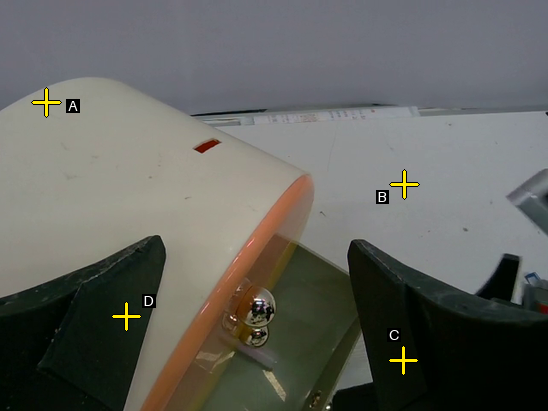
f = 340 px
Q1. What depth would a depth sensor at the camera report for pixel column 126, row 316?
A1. The camera is 4.4 inches from pixel column 126, row 316.

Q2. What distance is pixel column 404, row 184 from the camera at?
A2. Somewhere near 19.8 inches.

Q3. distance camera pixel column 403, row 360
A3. The depth is 3.6 inches.

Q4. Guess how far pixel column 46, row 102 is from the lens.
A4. Approximately 7.7 inches.

